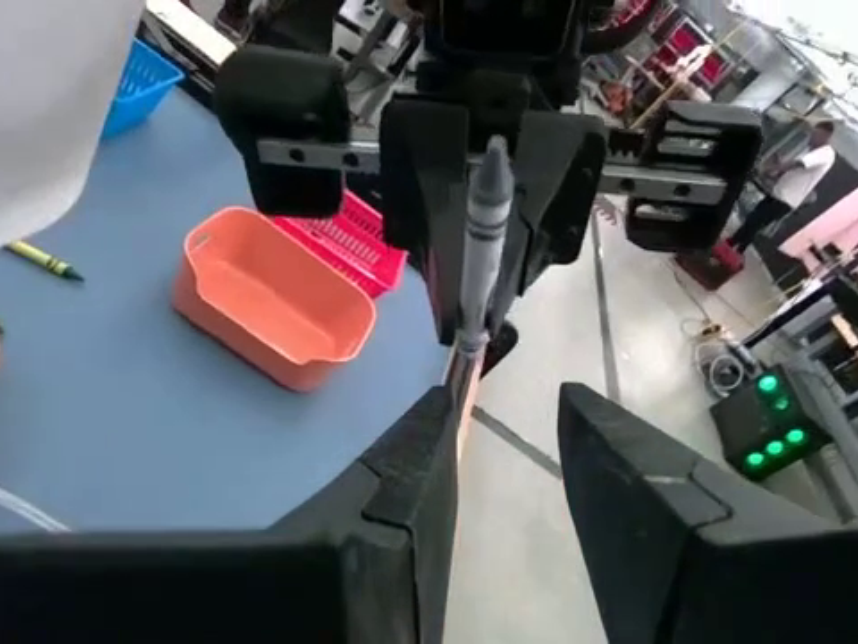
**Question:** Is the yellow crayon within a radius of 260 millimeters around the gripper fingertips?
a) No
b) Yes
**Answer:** a)

